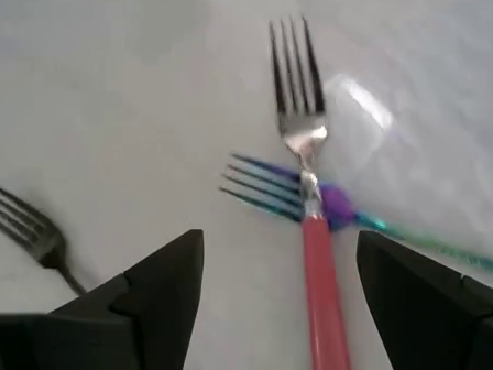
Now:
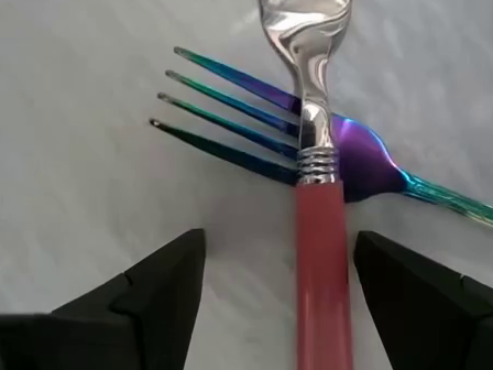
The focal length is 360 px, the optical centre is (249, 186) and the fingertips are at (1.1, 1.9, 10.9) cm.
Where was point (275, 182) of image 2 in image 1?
[290, 217]
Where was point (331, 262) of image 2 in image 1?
[326, 271]
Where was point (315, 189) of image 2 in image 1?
[311, 219]
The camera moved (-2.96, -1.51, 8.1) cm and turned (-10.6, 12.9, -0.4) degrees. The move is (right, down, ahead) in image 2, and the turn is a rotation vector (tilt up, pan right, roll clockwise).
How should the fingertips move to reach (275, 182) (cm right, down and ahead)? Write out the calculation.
In image 1: (290, 217)
Lens distortion: small
Without the rotation = (290, 217) rotated by (10.6, -12.9, 0.4) degrees = (208, 150)
Parallax in x = 208 - 275 = -67 px
Pixels from centre = 208 - 249 = -41 px
Depth = (focal length * move right - pixels from centre * move ahead) / parallax = (360 * (-2.96) - (-41) * 8.1) / (-67) = (-1065.6 - (-332.1)) / (-67) = -733.5 / (-67) = 10.9 cm
Right of the camera = (x - centre x) * depth / focal length = (275 - 249) * 10.9 / 360 = 0.8 cm
Down from the camera = (y - centre y) * depth / focal length = (182 - 186) * 10.9 / 360 = -0.1 cm
Offset = (right, down, depth) - fingertips = (0.8, -0.1, 10.9) - (1.1, 1.9, 10.9) = (-0.3, -2.0, 0.0) cm
If I closed now, would that point be between the fingertips? no
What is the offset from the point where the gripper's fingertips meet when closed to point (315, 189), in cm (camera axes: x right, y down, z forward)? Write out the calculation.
In image 1: (311, 219)
Lens distortion: small
Without the rotation = (311, 219) rotated by (10.6, -12.9, 0.4) degrees = (229, 152)
Parallax in x = 229 - 315 = -86 px
Pixels from centre = 229 - 249 = -20 px
Depth = (focal length * move right - pixels from centre * move ahead) / parallax = (360 * (-2.96) - (-20) * 8.1) / (-86) = (-1065.6 - (-162)) / (-86) = -903.6 / (-86) = 10.5 cm
Right of the camera = (x - centre x) * depth / focal length = (315 - 249) * 10.5 / 360 = 1.9 cm
Down from the camera = (y - centre y) * depth / focal length = (189 - 186) * 10.5 / 360 = 0.1 cm
Offset = (right, down, depth) - fingertips = (1.9, 0.1, 10.5) - (1.1, 1.9, 10.9) = (0.8, -1.8, -0.4) cm
If I closed now, would that point be between the fingertips? maybe
